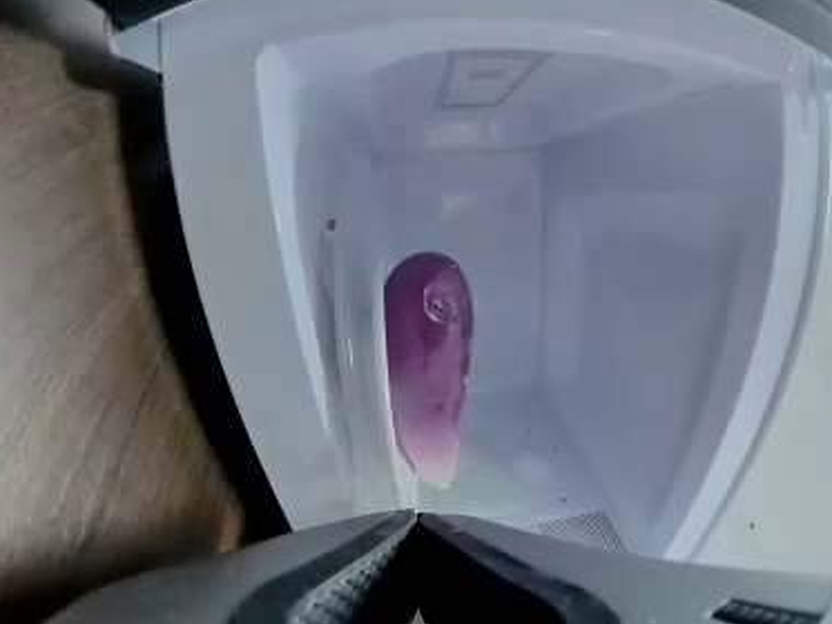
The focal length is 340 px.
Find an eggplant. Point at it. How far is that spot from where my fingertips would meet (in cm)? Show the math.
Where the fingertips would meet: pixel (448, 491), depth ≈ 11.0 cm
Eggplant: pixel (431, 364), depth ≈ 14.7 cm
Ahead = object depth - fingertip depth = 14.7 - 11.0 = 3.7 cm
Right of the fingertips ≈ -0.5 cm
Down from the fingertips ≈ -4.1 cm
Total distance = sqrt(ahead^2 + right^2 + down^2) = sqrt(3.7^2 + (-0.5)^2 + (-4.1)^2) = 5.5 cm
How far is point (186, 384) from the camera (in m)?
0.105
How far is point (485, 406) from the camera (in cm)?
36.7
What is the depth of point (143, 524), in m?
0.073
